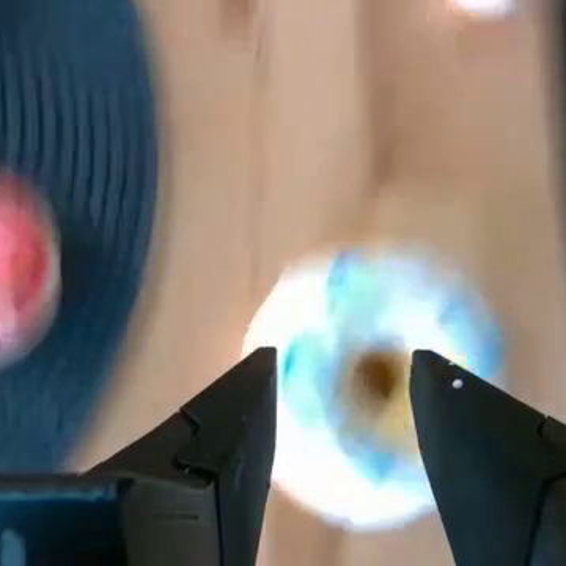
Identify whether the cream donut at (370, 374) is left or right of the gripper in the image.
Answer:
Right
depth of the cream donut at (370, 374)
Roughly is fine.
Answer:
0.17 meters
